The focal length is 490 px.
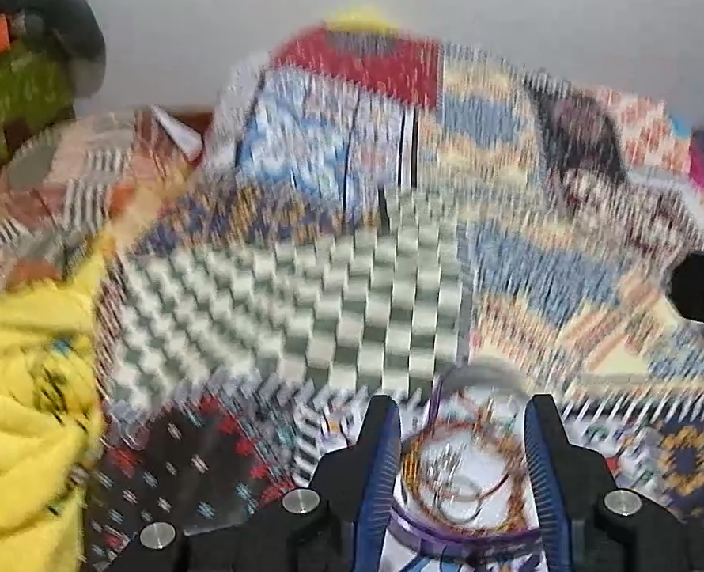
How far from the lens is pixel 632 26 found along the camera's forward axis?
1.157 metres

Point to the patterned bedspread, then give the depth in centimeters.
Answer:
(384,293), 29.2 centimeters

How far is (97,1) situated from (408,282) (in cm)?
157.3

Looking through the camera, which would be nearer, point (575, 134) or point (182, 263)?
point (182, 263)

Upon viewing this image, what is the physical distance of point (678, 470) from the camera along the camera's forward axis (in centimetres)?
22.7

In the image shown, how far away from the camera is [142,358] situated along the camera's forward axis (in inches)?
12.09

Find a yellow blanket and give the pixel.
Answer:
(5,412)

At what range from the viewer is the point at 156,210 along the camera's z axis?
526 mm

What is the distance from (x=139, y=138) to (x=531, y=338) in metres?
0.849

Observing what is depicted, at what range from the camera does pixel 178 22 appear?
4.225 feet

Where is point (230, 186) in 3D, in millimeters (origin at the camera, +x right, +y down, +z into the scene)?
(-127, -100, 482)

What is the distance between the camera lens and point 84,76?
4.575ft

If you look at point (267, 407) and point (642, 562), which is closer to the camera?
point (642, 562)

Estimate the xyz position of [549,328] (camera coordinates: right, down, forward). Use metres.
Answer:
(0.122, 0.027, 0.284)

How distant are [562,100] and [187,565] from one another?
2.529 feet

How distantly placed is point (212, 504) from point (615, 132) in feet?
2.355

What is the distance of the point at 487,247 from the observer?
1.112 feet

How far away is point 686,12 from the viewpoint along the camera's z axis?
107.7cm

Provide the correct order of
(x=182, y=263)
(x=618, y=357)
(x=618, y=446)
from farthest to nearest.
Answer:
(x=182, y=263), (x=618, y=357), (x=618, y=446)
